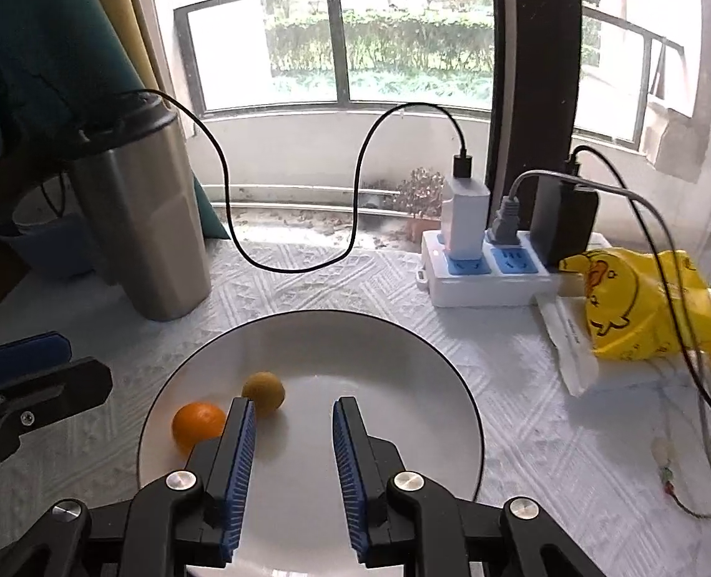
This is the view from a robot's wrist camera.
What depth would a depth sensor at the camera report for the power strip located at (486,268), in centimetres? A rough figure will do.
28 cm
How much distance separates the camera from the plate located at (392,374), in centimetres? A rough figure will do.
22 cm
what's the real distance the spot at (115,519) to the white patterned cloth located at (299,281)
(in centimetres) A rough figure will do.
26 cm
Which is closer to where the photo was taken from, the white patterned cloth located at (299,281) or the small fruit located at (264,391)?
The small fruit
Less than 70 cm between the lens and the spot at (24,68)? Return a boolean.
True
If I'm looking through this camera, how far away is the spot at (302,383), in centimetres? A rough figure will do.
23 cm
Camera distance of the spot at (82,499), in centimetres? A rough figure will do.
16 cm
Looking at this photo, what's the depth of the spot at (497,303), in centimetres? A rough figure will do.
28 cm
